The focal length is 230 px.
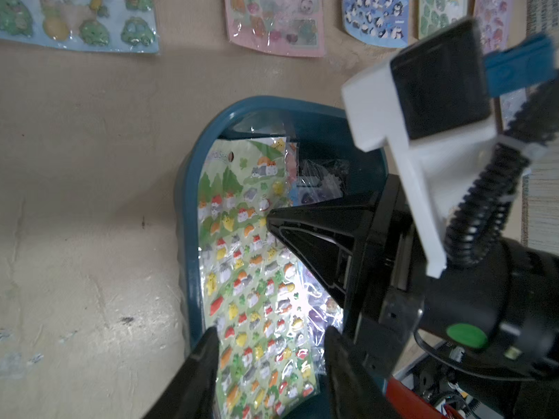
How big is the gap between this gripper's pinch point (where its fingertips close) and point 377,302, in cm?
5.5

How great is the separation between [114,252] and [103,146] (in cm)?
6.7

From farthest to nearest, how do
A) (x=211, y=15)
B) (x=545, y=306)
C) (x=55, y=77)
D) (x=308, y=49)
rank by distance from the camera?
1. (x=308, y=49)
2. (x=211, y=15)
3. (x=55, y=77)
4. (x=545, y=306)

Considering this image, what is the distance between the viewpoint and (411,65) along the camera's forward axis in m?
0.08

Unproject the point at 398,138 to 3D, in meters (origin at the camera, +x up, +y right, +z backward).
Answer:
(0.026, 0.045, -0.090)

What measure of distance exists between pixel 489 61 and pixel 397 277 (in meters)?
0.09

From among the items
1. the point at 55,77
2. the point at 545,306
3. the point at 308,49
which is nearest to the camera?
the point at 545,306

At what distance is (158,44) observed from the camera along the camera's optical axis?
15.8 cm

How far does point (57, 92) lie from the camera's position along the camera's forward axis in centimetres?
13.6

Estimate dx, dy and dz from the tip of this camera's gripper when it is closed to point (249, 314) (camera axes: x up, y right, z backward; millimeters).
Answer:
(-27, -20, -85)

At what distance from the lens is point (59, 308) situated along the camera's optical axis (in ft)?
0.48

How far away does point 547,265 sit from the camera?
117mm

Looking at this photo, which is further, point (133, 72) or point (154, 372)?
point (154, 372)

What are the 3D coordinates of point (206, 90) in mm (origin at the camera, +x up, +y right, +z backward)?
(85, -56, -175)

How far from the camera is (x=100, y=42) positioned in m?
0.14

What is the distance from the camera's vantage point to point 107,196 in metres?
0.15

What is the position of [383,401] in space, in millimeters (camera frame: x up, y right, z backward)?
(-46, 27, -63)

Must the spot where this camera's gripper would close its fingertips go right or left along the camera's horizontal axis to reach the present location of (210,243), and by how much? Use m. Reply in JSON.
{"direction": "left", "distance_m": 0.044}

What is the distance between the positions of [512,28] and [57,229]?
64.8cm

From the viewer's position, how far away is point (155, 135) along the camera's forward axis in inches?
6.39

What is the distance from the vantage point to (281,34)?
0.648 ft

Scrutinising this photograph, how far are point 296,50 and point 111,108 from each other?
155mm

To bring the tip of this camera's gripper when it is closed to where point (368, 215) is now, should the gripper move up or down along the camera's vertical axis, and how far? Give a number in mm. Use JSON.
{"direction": "up", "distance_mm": 45}

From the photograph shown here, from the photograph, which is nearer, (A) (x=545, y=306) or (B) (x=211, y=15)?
(A) (x=545, y=306)

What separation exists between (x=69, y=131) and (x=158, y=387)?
0.18 meters

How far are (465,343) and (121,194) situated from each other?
216 mm

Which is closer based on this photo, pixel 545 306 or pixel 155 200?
pixel 545 306
